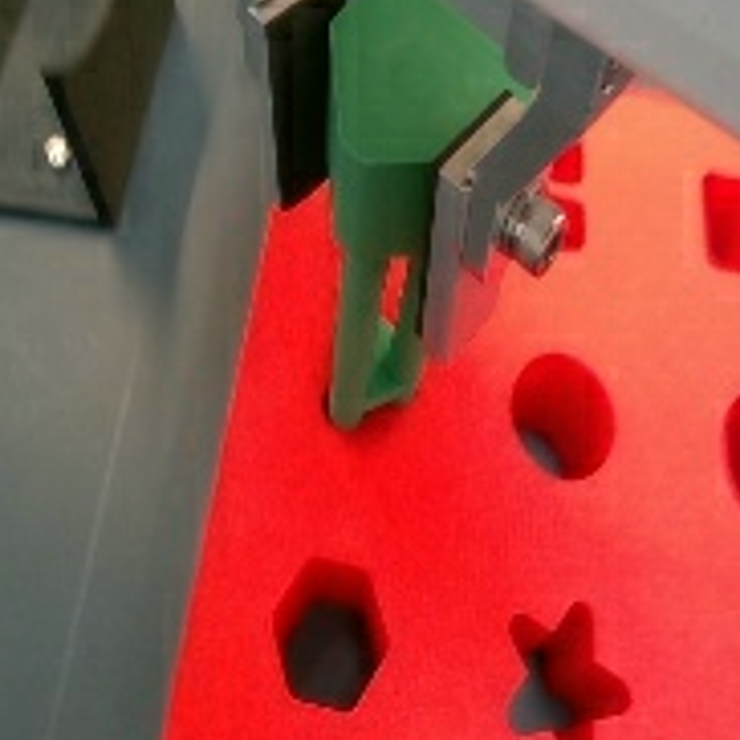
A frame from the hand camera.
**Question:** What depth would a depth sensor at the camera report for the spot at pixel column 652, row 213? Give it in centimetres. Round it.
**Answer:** approximately 25 cm

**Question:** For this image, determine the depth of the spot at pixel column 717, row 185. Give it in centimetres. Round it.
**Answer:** approximately 27 cm

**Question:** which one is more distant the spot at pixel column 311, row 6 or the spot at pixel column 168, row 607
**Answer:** the spot at pixel column 168, row 607

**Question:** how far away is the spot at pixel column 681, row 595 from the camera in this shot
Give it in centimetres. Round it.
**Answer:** approximately 20 cm

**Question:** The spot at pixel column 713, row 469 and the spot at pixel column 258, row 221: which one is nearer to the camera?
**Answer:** the spot at pixel column 713, row 469

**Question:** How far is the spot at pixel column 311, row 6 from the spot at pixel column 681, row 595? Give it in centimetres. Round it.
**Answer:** approximately 17 cm

